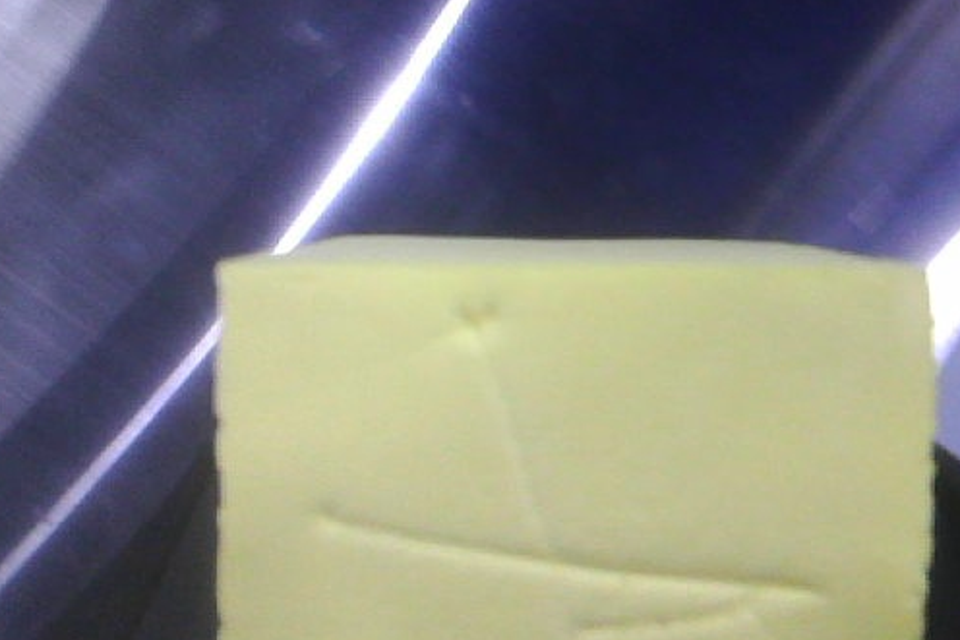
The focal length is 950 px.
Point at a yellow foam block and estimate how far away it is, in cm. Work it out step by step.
Location: (556, 488)
Edges: (223, 488), (928, 488)
Size in the image = 928 - 223 = 705 px
True size ≈ 5.8 cm
Distance from the camera = focal length · true size / size in the image = 950 · 5.8 / 705 = 7.8 cm
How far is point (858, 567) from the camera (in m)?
0.079
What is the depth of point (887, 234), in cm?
26.1
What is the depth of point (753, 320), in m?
0.079
